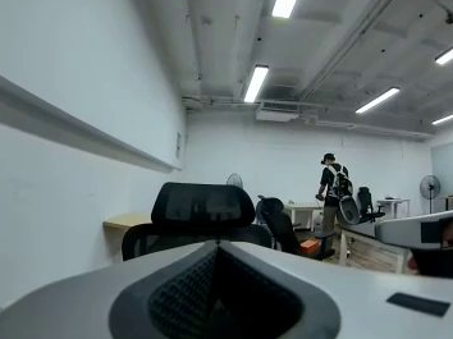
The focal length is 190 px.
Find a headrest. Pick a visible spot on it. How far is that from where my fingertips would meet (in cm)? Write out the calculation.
Where the fingertips would meet: at (226, 237), depth ≈ 11.0 cm
Headrest: at (205, 204), depth ≈ 65.6 cm
Ahead = object depth - fingertip depth = 65.6 - 11.0 = 54.6 cm
Right of the fingertips ≈ -3.4 cm
Down from the fingertips ≈ 14.1 cm
Straight-line distance = √(ahead² + right² + down²) = √(54.6² + (-3.4)² + 14.1²) = 56.5 cm
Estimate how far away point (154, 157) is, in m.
2.521
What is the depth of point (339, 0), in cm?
184.4
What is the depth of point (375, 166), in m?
4.338
